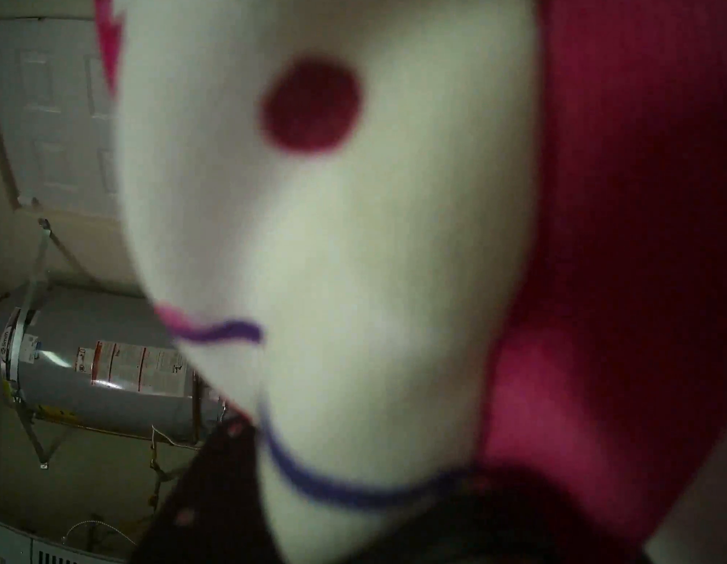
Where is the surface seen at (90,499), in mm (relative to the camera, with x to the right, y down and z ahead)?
(-1283, 1018, 1421)

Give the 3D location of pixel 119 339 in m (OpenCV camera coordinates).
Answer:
(-1.016, 0.245, 1.417)

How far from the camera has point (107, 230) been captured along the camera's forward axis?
1428 millimetres

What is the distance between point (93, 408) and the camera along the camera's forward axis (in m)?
1.35

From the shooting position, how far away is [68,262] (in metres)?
1.54

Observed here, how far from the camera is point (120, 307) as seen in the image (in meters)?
1.58

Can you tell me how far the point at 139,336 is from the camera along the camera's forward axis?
1.46 m

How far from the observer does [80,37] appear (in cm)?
84.3

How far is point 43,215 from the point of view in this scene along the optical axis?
1.34m

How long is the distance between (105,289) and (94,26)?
4.141ft

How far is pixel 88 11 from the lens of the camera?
775 millimetres

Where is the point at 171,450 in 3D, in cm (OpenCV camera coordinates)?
(-85.7, 75.3, 151.1)

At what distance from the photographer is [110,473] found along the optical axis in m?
1.52
